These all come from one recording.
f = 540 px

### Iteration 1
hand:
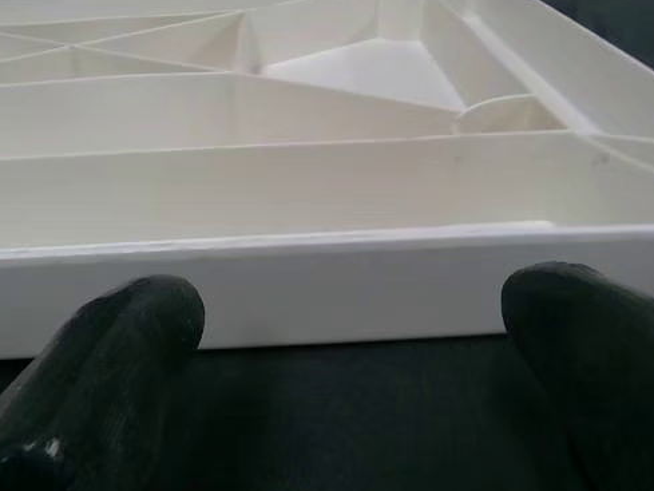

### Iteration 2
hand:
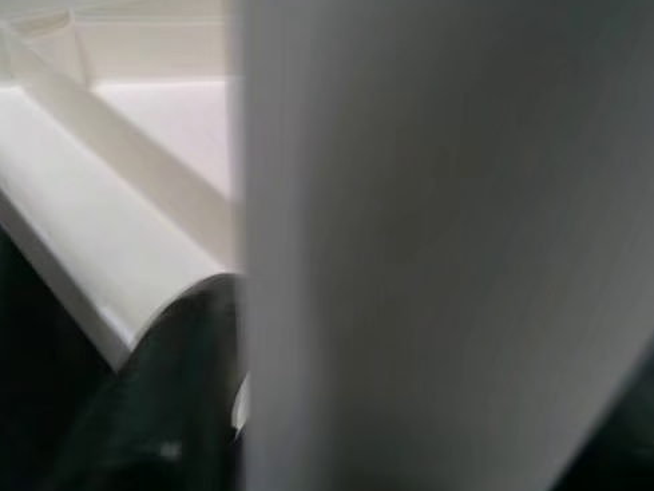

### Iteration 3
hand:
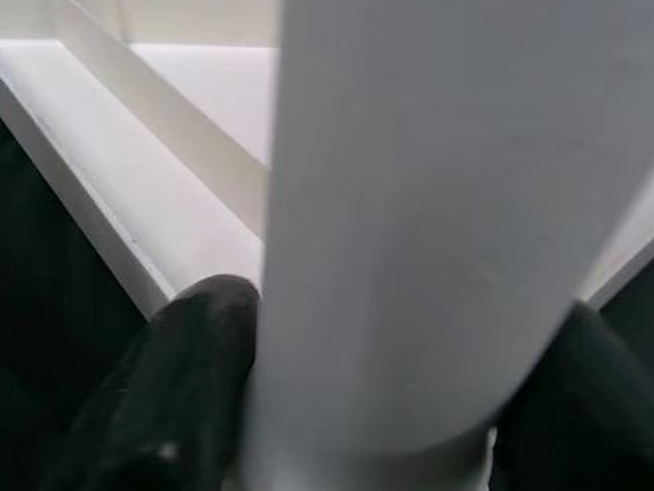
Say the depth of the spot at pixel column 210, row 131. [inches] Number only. 7.4
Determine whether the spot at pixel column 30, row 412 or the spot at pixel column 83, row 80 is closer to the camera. spot at pixel column 30, row 412
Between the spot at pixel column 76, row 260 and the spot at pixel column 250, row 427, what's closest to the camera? spot at pixel column 250, row 427
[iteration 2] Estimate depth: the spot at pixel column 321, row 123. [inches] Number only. 2.5
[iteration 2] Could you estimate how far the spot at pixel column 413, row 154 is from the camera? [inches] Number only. 2.3
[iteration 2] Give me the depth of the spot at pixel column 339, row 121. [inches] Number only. 2.4
